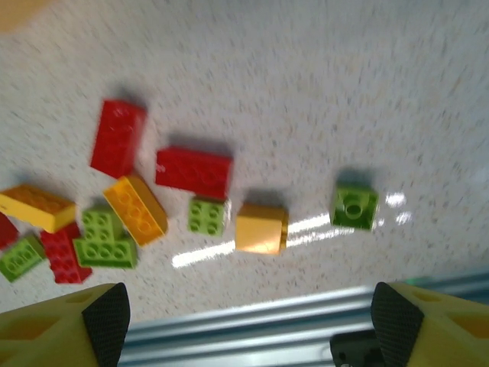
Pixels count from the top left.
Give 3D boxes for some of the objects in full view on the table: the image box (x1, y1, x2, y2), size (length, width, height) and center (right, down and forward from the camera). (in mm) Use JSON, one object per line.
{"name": "yellow toy block", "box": [235, 203, 288, 255], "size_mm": [42, 33, 32], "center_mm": [17, 37, 261]}
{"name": "red toy block", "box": [90, 100, 147, 179], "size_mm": [66, 36, 23], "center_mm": [-109, -41, 266]}
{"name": "yellow toy block", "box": [104, 175, 167, 246], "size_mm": [63, 36, 23], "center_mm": [-98, 23, 284]}
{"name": "green toy block", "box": [83, 206, 124, 242], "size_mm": [35, 32, 24], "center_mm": [-138, 38, 296]}

